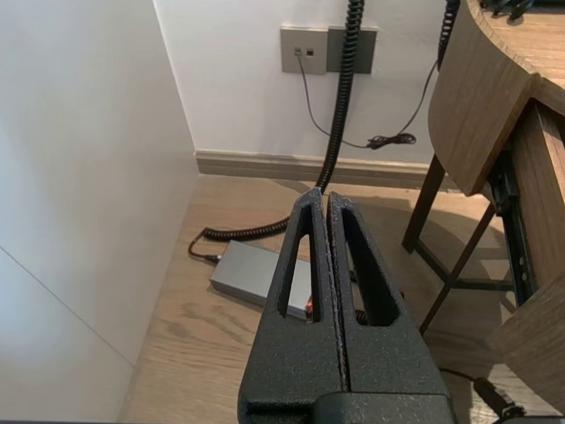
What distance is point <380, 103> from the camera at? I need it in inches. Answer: 32
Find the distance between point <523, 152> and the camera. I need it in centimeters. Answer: 35
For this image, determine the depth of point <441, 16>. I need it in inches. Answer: 26
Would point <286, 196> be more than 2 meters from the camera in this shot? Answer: no
